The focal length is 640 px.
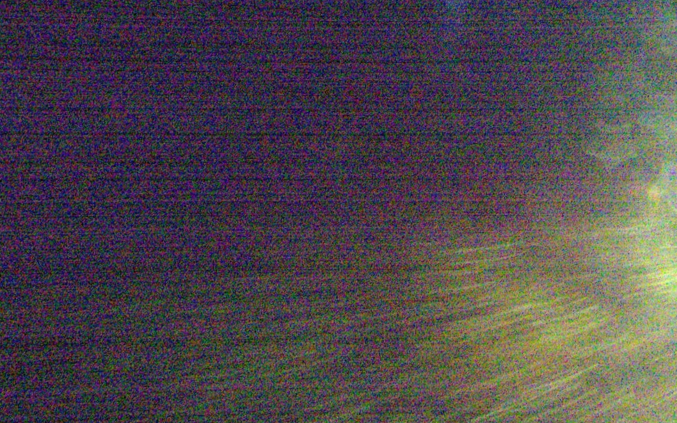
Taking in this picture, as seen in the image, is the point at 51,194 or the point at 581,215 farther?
the point at 581,215

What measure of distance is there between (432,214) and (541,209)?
128cm

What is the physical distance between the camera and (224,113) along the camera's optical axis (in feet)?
19.5

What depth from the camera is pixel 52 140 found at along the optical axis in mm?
4258

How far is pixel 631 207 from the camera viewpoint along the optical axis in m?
6.22

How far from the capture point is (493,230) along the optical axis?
4979mm

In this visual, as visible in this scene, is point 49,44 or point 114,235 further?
point 49,44

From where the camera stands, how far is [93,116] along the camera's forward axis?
5175 millimetres

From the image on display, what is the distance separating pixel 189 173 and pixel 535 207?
3.00 metres

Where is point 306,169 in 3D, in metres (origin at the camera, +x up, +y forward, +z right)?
(0.31, 4.84, -0.24)

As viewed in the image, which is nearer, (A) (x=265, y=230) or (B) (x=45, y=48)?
(A) (x=265, y=230)

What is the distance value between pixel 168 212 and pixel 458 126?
15.3ft

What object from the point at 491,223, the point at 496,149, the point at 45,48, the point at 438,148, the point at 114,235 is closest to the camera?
the point at 114,235

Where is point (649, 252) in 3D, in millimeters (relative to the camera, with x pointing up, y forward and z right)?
(-363, 5681, 2844)

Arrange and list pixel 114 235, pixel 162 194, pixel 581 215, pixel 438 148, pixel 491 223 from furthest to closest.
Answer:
pixel 438 148 > pixel 581 215 > pixel 491 223 > pixel 162 194 > pixel 114 235

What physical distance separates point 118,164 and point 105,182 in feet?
0.71

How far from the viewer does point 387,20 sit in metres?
8.95

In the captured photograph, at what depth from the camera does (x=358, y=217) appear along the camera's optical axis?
4.46 meters

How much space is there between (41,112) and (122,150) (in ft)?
3.81

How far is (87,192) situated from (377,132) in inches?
122

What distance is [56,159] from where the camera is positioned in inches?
159

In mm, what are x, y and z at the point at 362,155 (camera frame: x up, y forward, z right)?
(463, 5421, 212)

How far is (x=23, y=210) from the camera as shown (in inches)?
139
